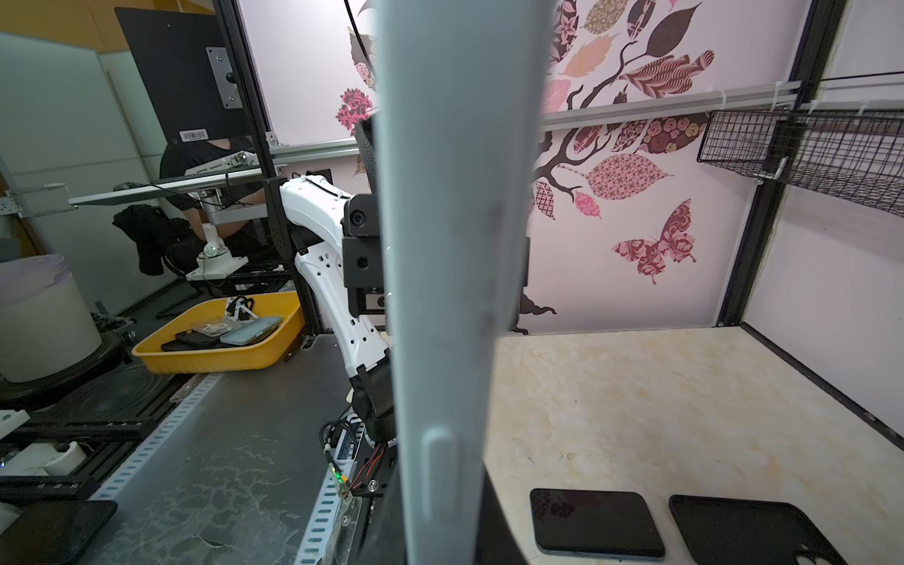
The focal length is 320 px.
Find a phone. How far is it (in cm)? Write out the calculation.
Location: (585, 522)
Edge pixels: (533, 521), (655, 526)
Apparent size = sqrt((655 - 533)^2 + (526 - 521)^2) = 122 px
Physical size: about 14.6 cm
Distance = focal length * physical size / apparent size = 320 * 14.6 / 122 = 38.3 cm
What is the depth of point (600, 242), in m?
0.73
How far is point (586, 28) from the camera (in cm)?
57.5
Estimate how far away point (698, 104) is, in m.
0.58
